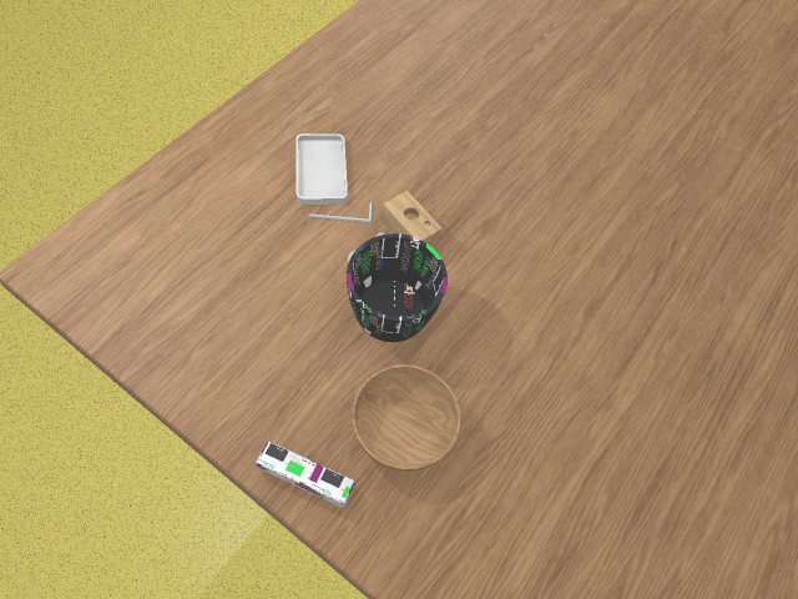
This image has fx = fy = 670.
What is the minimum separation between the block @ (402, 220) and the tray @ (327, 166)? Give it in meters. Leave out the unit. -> 0.05
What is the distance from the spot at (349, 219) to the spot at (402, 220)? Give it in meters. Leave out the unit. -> 0.07
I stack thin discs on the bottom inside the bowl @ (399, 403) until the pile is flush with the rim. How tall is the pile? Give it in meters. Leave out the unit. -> 0.03
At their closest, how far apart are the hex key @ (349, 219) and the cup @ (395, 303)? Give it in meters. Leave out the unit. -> 0.07
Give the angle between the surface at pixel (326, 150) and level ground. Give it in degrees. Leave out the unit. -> 0
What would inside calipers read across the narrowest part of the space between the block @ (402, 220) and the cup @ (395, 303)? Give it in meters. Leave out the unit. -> 0.02
